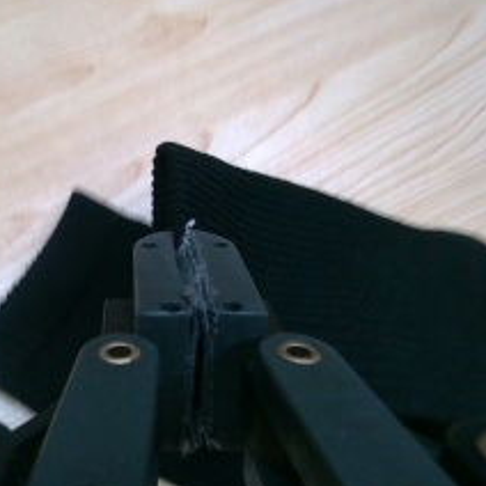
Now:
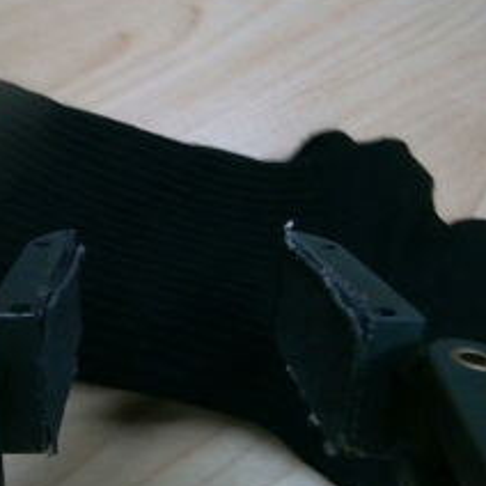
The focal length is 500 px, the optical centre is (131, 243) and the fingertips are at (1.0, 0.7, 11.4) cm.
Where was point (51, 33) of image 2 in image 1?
[71, 162]
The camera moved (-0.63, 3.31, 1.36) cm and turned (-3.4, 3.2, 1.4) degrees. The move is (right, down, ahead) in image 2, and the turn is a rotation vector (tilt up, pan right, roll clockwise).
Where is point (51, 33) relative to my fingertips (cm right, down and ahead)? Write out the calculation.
In image 1: (71, 162)
Lens distortion: small
Corrected for the turn = (71, 162) rotated by (3.4, -3.2, -1.4) degrees = (39, 132)
Parallax in y = 132 − 33 = 99 px
Pixels from centre = 132 − 243 = -111 px
Depth = (focal length × move down − pixels from centre × move ahead) / parallax = (500 × 3.31 − (-111) × 1.36) / 99 = (1655 − (-150.96)) / 99 = 1805.96 / 99 = 18.2 cm
Right of the camera = (x − centre x) × depth / focal length = (51 − 131) × 18.2 / 500 = -2.9 cm
Down from the camera = (y − centre y) × depth / focal length = (33 − 243) × 18.2 / 500 = -7.6 cm
From the fingertips = (right, down, depth) − fingertips = (-2.9, -7.6, 18.2) − (1.0, 0.7, 11.4) = (-3.9, -8.3, 6.8) cm
If I closed now, would that point be between the fingertips? no
